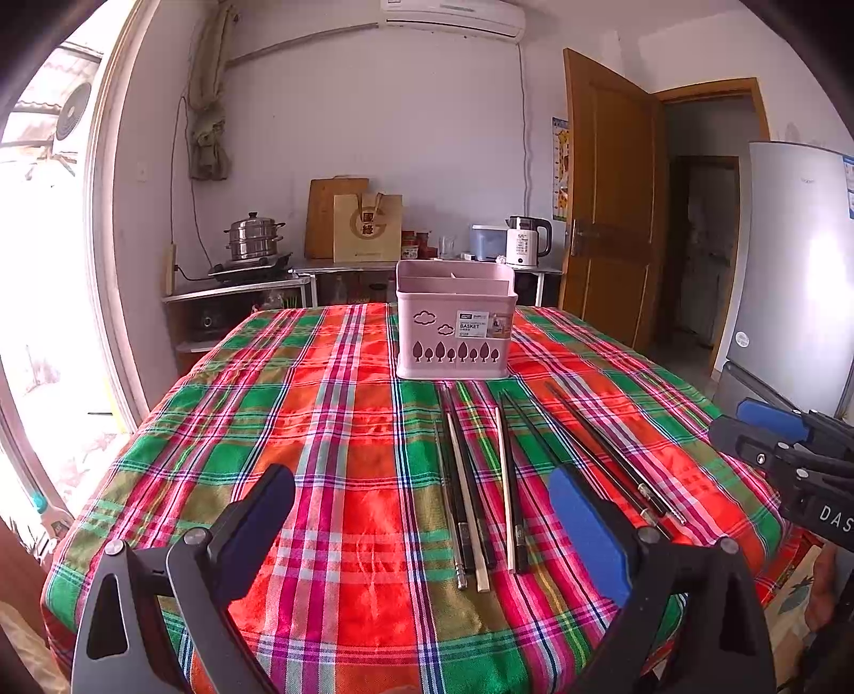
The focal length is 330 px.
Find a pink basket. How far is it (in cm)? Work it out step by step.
Pixel: (455, 307)
Edges: (399, 319), (512, 320)
Size in pixels = sqrt((512 - 399)^2 + (320 - 319)^2) = 113 px
True size ≈ 13.7 cm
Depth = focal length * true size / size in pixels = 330 * 13.7 / 113 = 40.0 cm
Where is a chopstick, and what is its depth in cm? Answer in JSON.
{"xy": [446, 497], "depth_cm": 23.4}
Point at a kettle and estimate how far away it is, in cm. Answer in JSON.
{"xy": [523, 230], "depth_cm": 128.3}
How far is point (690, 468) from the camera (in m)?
0.238
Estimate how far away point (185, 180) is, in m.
1.078
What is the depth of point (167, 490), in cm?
20.7
